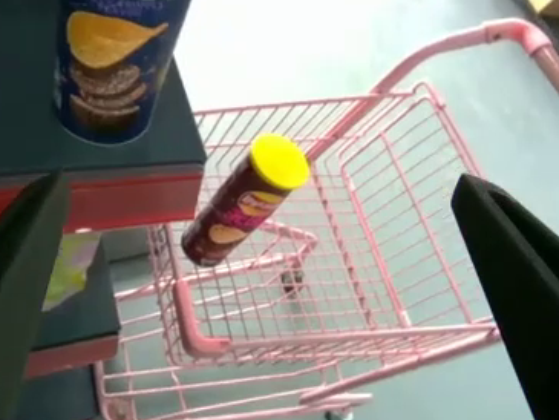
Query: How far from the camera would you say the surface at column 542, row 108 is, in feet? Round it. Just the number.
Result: 8
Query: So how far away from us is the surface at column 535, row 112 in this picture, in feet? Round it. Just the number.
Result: 8
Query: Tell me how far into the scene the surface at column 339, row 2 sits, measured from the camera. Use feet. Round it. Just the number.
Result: 7
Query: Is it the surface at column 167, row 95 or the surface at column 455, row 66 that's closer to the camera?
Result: surface at column 167, row 95
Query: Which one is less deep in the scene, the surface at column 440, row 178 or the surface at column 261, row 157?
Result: surface at column 261, row 157
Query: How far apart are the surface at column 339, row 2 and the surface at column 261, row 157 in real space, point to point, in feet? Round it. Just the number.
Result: 6
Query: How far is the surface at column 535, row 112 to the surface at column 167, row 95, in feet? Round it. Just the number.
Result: 8
